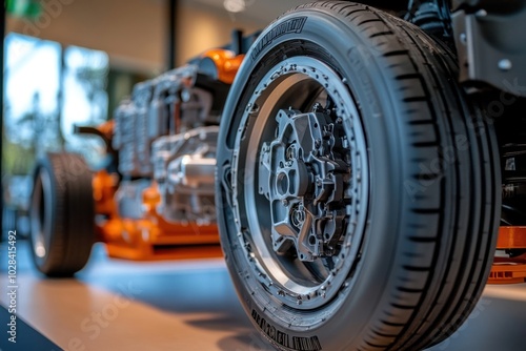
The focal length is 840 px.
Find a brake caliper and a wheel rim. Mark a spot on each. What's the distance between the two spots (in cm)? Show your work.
Brake caliper: at (306, 183), depth: about 151.0 cm
Wheel rim: at (301, 183), depth: about 150.7 cm
Difference in the image plane: about 1.0 cm
Depth difference = 151.0 - 150.7 = 0.3 cm
Straight-line distance = sqrt(difference in the image plane^2 + depth difference^2) = sqrt(1.0^2 + 0.3^2) = 1.0 cm
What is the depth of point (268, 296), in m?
1.566
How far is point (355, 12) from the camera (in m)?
1.448
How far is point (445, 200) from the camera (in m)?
1.329
